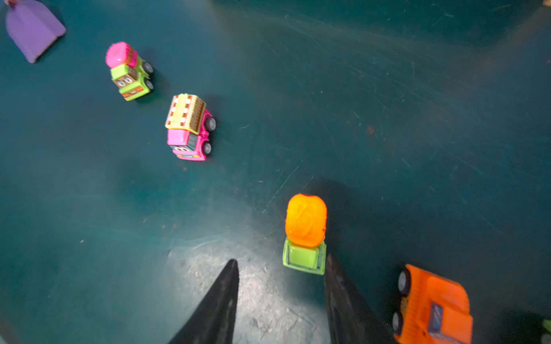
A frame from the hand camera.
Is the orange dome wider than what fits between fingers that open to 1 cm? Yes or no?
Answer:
Yes
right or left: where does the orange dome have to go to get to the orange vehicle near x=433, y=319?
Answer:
Right
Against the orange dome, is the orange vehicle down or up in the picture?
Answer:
Down
